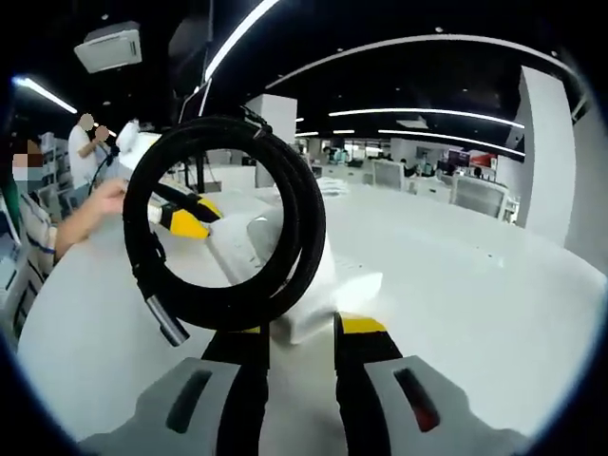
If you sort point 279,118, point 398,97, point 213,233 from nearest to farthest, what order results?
point 213,233, point 398,97, point 279,118

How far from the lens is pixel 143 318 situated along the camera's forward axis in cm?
11.0

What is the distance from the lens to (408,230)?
0.332 metres

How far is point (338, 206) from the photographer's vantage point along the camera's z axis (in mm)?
469

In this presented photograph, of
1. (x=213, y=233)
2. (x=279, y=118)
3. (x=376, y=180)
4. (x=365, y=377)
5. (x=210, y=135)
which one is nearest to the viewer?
(x=365, y=377)

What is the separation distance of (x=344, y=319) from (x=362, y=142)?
5328mm

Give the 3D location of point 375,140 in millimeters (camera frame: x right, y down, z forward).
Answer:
(1864, -2225, 4542)

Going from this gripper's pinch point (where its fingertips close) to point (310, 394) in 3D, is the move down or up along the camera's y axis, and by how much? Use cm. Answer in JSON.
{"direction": "down", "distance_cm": 3.2}

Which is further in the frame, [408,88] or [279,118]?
[279,118]

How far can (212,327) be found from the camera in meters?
0.075

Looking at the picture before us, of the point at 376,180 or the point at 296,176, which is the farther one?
the point at 376,180

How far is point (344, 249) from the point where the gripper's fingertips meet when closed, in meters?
0.134

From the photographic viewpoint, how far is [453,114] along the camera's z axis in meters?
2.974

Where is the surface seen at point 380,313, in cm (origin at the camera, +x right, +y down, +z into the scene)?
(6.2, 6.8, 14.1)

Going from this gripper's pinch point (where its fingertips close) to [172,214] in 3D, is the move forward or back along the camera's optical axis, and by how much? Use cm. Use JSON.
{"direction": "forward", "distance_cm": 7.6}

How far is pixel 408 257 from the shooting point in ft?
0.757

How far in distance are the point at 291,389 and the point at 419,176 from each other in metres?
3.337

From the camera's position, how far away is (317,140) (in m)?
5.039

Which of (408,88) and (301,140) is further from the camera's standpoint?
(301,140)

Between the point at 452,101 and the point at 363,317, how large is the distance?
4556mm

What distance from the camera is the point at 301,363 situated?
100 mm

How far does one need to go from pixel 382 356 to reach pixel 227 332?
67mm

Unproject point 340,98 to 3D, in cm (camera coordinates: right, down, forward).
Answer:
(91.5, -309.1, 404.4)

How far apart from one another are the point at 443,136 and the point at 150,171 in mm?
5495

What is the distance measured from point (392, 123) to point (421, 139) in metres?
0.829

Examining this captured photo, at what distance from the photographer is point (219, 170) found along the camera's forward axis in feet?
6.214

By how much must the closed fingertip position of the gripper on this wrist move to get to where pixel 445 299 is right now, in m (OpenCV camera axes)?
(0.124, 0.013, 0.020)
